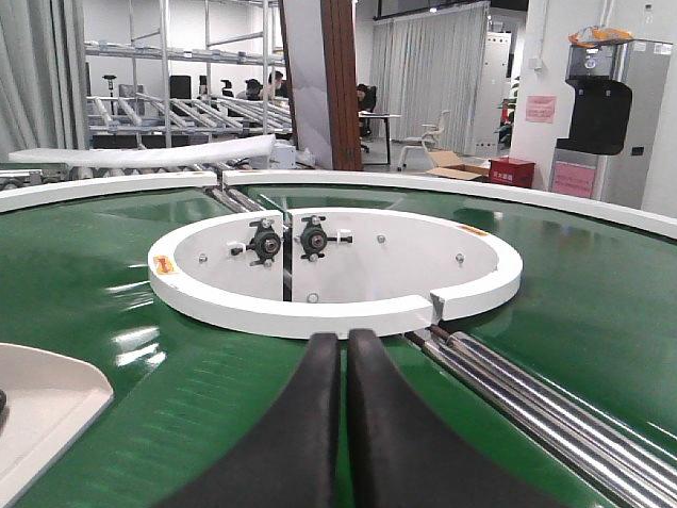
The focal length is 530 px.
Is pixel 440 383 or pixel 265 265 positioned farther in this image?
pixel 265 265

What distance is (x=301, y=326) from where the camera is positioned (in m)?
0.656

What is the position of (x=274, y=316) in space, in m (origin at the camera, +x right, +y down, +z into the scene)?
(-0.080, 0.078, 0.657)

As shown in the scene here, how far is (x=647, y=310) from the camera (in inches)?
32.13

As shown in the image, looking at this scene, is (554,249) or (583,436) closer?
(583,436)

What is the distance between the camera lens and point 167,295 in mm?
735

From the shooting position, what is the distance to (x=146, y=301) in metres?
0.759

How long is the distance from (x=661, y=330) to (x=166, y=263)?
28.42 inches

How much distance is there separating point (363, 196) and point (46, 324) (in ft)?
3.352

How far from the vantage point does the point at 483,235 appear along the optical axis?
1034 millimetres

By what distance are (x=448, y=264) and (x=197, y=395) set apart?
2.226ft

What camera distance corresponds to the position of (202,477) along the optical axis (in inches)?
2.57

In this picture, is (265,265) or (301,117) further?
(301,117)

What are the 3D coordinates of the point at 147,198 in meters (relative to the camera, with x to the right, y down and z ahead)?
(-0.505, -0.147, 1.393)

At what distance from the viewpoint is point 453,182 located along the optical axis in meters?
1.672

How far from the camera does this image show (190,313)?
2.317 feet

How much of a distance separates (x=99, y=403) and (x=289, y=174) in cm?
122.7

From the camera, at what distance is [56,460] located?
45.6 cm

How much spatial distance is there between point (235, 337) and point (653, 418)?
1.541ft

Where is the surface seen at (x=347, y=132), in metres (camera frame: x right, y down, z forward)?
(0.037, -0.490, 2.104)

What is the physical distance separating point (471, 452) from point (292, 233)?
1099 mm

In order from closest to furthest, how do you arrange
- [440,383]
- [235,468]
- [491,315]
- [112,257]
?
[235,468]
[440,383]
[491,315]
[112,257]

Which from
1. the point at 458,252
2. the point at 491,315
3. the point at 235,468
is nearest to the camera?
the point at 235,468
